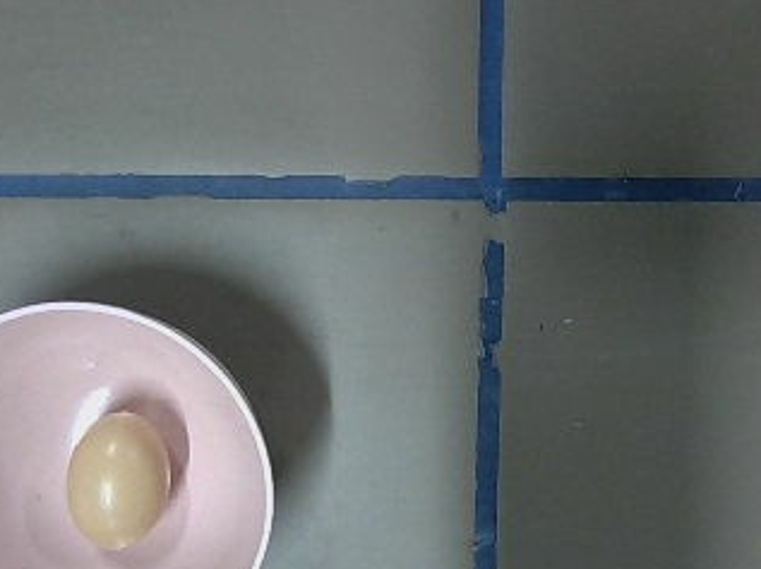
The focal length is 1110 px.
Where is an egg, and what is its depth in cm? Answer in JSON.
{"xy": [118, 478], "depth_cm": 45.8}
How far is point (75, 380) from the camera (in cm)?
48.2
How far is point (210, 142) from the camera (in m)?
0.473
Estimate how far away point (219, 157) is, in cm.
47.4
